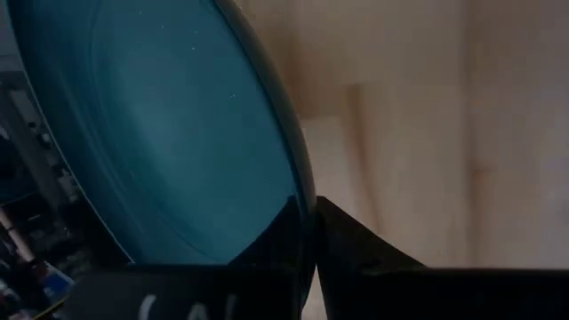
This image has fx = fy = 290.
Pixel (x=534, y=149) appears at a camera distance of 18 cm.
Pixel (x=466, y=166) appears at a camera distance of 21 cm.
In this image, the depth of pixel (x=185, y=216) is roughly 18 cm.
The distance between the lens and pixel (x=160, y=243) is 20 cm.
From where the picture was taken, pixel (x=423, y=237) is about 25 cm away.
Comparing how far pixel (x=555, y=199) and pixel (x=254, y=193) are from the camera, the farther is pixel (x=555, y=199).
